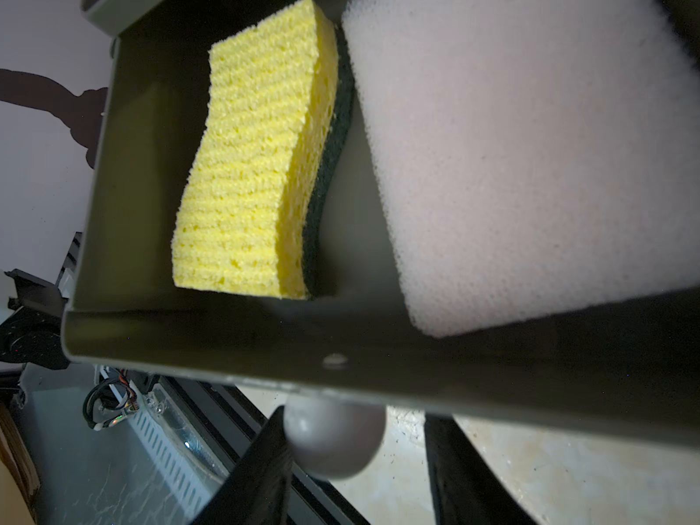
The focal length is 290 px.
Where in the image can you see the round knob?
(334, 439)

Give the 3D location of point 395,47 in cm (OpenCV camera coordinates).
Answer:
(1.6, -6.8, 9.8)

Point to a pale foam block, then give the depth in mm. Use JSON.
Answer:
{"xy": [561, 159], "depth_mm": 75}

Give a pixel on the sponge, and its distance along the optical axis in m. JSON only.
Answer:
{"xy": [253, 182], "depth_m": 0.117}

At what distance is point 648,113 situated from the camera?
2.70 inches

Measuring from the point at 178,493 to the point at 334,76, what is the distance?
0.432 meters

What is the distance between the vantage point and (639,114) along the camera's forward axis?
0.227ft

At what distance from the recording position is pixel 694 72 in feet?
0.217

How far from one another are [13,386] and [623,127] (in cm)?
94.9

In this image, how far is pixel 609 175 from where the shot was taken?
7.1 cm

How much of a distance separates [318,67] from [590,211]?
0.099 m

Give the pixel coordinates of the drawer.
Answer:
(220, 327)

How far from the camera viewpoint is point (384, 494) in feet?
0.784

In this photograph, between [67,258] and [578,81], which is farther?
[67,258]

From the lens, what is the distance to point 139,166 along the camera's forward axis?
0.425 ft

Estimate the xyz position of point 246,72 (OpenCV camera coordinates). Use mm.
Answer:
(-44, -75, 124)

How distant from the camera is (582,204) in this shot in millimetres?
74

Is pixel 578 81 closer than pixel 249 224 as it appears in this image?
Yes

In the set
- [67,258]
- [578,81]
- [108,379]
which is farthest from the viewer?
[67,258]

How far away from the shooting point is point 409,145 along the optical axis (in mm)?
95

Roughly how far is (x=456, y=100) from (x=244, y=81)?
8.9cm
